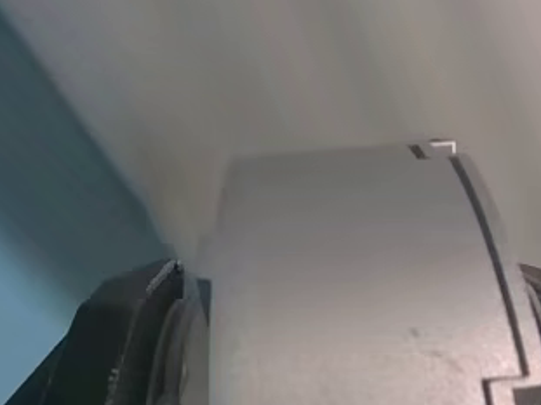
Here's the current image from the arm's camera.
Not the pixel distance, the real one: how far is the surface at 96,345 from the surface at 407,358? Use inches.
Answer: approx 1.3in
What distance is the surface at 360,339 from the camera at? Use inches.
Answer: Approximately 2.7in.
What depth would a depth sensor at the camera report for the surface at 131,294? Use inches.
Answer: It's about 3.1in away.
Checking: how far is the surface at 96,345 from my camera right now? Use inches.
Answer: It's 2.8in away.
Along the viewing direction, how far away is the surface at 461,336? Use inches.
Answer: I'd say 2.7in.
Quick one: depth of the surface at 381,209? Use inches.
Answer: Roughly 3.1in from the viewpoint.
